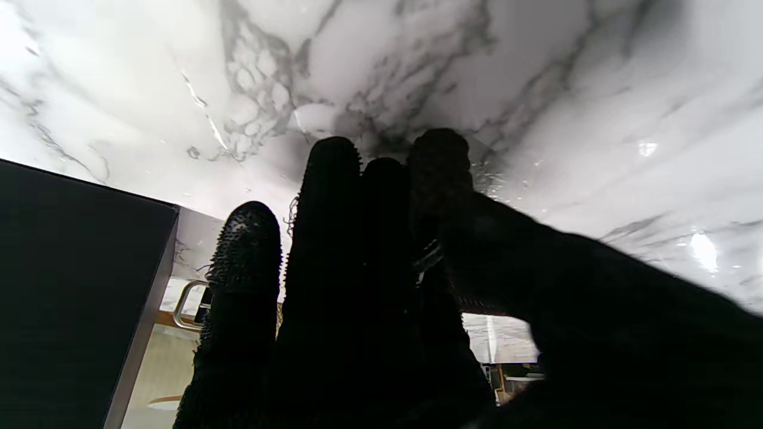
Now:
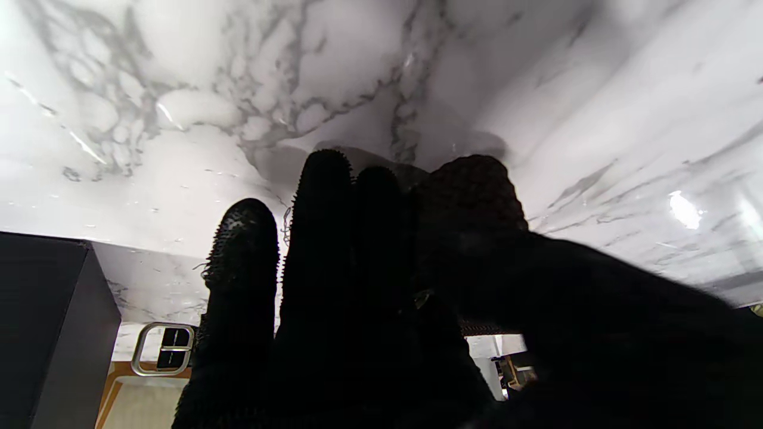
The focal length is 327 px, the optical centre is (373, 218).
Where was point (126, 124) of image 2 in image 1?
[260, 122]
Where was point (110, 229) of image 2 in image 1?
[202, 199]
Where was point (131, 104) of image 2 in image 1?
[272, 108]
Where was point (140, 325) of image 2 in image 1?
[185, 281]
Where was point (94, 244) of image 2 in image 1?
[182, 209]
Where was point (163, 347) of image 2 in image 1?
[202, 304]
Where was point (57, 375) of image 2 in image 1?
[141, 319]
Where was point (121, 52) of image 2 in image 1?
[285, 69]
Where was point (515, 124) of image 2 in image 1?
[592, 170]
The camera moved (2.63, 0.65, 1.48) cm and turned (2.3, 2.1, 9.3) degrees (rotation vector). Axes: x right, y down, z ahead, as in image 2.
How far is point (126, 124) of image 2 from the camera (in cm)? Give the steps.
Same point in image 1: (260, 122)
Lens distortion: small
Without the rotation = (260, 122) rotated by (-2.3, -2.1, -9.3) degrees = (235, 155)
Disparity in x = 235 - 126 = 109 px
Pixels from centre = 235 - 373 = -138 px
Depth = (focal length × move right - pixels from centre × move ahead) / disparity = (327 × 2.63 - (-138) × 1.48) / 109 = (860.01 - (-204.24)) / 109 = 1064.25 / 109 = 9.8 cm
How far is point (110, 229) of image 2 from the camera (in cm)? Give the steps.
Same point in image 1: (202, 199)
Lens distortion: small
Without the rotation = (202, 199) rotated by (-2.3, -2.1, -9.3) degrees = (187, 241)
Disparity in x = 187 - 110 = 77 px
Pixels from centre = 187 - 373 = -186 px
Depth = (focal length × move right - pixels from centre × move ahead) / disparity = (327 × 2.63 - (-186) × 1.48) / 77 = (860.01 - (-275.28)) / 77 = 1135.29 / 77 = 14.7 cm
